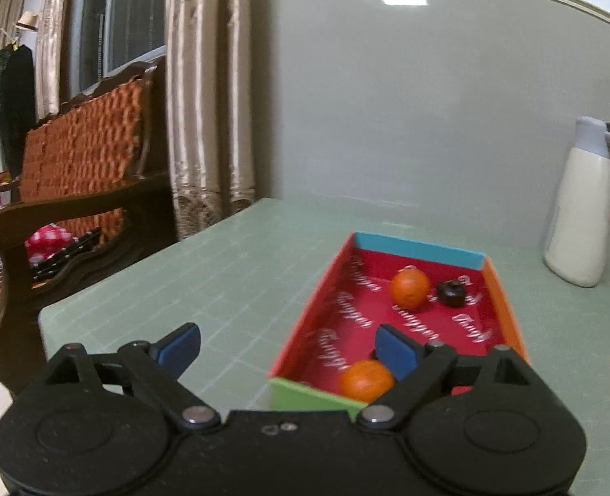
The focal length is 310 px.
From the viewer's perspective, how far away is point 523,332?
0.267 metres

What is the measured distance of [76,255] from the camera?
612 millimetres

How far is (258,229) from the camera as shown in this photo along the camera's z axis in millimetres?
517

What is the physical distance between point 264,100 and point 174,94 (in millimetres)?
213

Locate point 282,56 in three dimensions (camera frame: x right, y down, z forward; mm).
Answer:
(-46, -437, 596)

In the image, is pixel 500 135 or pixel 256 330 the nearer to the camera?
pixel 256 330

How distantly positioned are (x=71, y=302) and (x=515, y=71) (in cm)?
79.8

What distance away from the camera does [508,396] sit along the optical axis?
2.27 inches

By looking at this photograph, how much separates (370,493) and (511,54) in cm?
65.8

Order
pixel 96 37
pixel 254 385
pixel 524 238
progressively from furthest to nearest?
1. pixel 96 37
2. pixel 524 238
3. pixel 254 385

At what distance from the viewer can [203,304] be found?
0.311m

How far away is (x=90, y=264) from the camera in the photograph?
0.592m

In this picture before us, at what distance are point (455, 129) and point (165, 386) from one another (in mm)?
601

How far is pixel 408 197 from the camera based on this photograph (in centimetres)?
59.1

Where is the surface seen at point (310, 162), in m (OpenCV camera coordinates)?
(0.014, -0.190, 0.664)

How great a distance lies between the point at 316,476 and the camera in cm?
4.2

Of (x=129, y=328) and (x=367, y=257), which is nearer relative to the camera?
(x=129, y=328)
